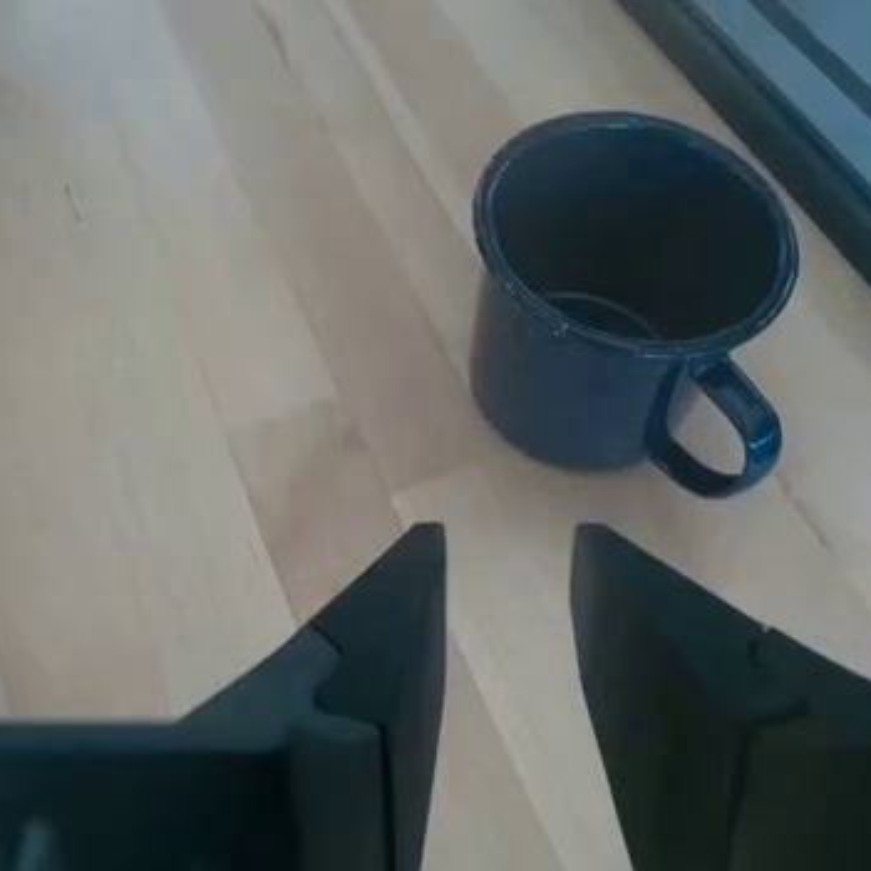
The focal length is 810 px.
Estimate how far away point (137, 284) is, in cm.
33.9
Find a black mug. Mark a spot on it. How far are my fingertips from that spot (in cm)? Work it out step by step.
Where the fingertips would meet: at (511, 584), depth ~ 10.9 cm
Black mug: at (631, 284), depth ~ 32.3 cm
Forward = object depth - fingertip depth = 32.3 - 10.9 = 21.4 cm
Right of the fingertips ~ 6.9 cm
Down from the fingertips ~ -8.4 cm
Straight-line distance = sqrt(forward**2 + right**2 + down**2) = sqrt(21.4**2 + 6.9**2 + (-8.4)**2) = 24.0 cm
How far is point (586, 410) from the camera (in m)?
0.274
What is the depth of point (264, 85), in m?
0.404
